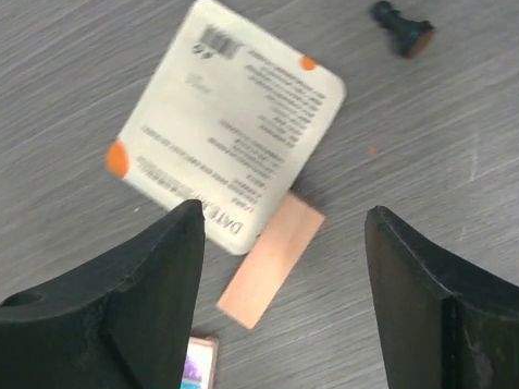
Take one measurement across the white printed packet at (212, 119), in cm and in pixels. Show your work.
Actual size ≈ 9.9 cm
Edges: (150, 81), (298, 173)
Size in pixels = √((298 − 150)² + (173 − 81)²) = 174 px
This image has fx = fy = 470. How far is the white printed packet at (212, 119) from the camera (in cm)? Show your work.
Depth = focal length × actual size ÷ size in pixels = 470 × 9.9 ÷ 174 = 26.7 cm
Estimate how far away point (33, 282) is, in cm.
28.5
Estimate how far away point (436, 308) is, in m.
0.075
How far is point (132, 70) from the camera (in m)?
0.270
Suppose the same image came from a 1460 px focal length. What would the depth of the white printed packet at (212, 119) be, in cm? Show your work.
Depth = focal length × actual size ÷ size in pixels = 1460 × 9.9 ÷ 174 = 83.1 cm
